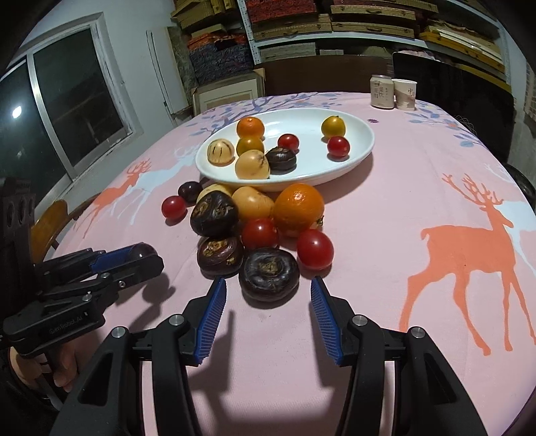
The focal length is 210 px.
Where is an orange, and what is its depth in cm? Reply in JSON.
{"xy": [298, 208], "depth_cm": 15.6}
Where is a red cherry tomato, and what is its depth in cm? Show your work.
Pixel: (313, 246)
Opposite edges: (315, 229), (315, 270)
Span in pixels = 270 - 229 = 41 px
Physical span ≈ 3.0 cm
Depth = focal length × physical span / span in pixels = 210 × 3.0 / 41 = 15.4 cm
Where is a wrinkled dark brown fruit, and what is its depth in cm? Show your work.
Pixel: (268, 276)
Opposite edges: (239, 274), (299, 274)
Span in pixels = 299 - 239 = 60 px
Physical span ≈ 4.3 cm
Depth = focal length × physical span / span in pixels = 210 × 4.3 / 60 = 15.1 cm
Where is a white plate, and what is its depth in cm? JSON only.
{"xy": [276, 121], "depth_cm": 35.9}
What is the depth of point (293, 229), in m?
0.163
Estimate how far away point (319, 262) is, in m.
0.142
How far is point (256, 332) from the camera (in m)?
0.131
